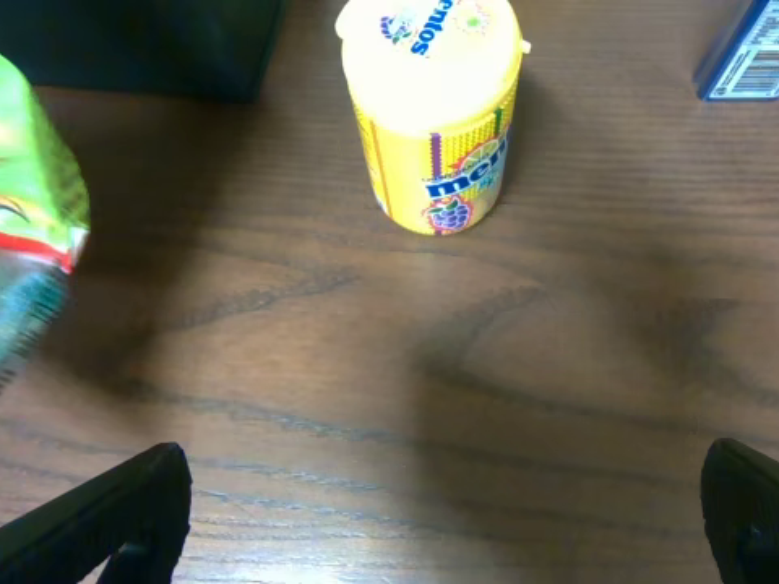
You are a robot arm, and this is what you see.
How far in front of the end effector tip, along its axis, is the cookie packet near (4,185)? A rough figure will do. 7 centimeters.
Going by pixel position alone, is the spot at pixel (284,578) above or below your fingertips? Below.
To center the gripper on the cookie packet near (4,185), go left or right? Left.
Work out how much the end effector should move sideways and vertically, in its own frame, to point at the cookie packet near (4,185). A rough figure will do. Left: 12 centimeters, up: 4 centimeters.
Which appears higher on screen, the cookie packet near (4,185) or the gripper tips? The cookie packet near (4,185).
